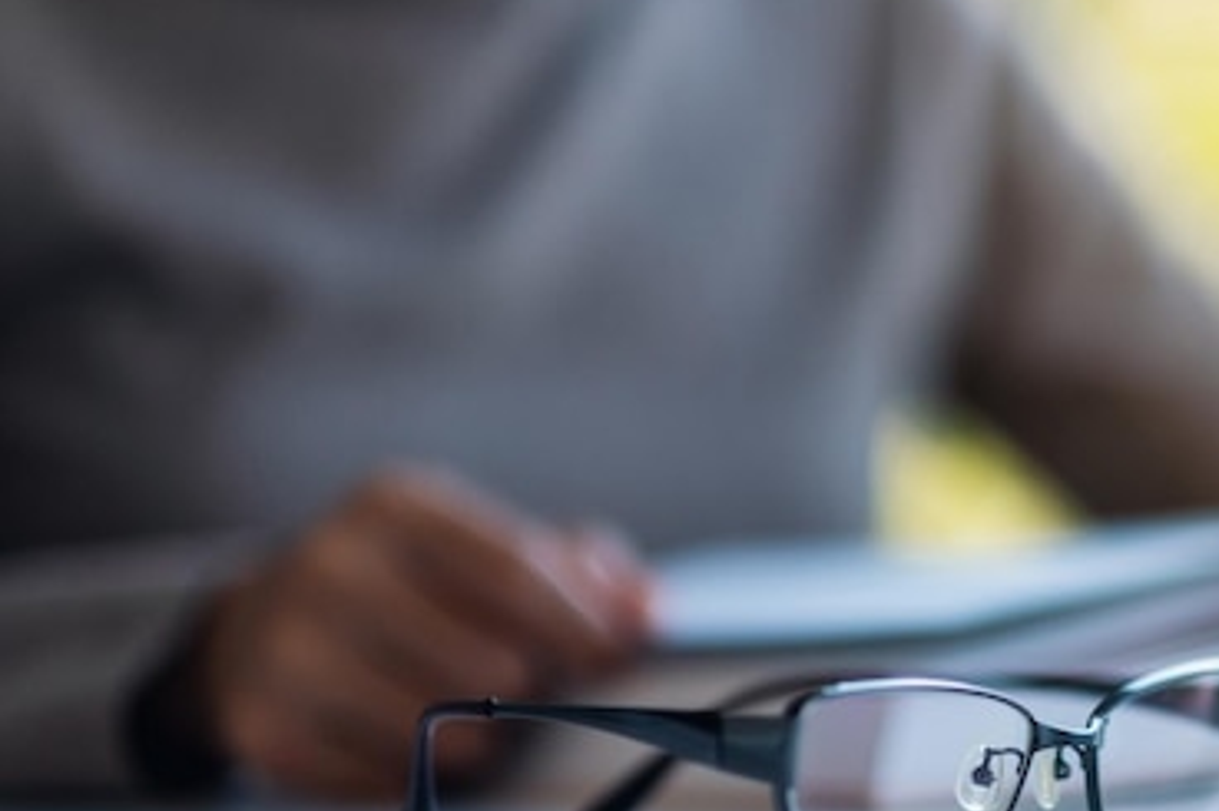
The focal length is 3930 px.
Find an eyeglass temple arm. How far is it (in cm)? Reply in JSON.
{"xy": [624, 723], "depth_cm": 75.6}
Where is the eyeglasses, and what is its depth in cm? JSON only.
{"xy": [932, 759], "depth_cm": 84.5}
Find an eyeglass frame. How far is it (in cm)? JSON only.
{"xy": [776, 743], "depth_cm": 75.6}
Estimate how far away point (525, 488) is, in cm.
135.5
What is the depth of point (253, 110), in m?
1.325
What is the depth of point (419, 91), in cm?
136.0
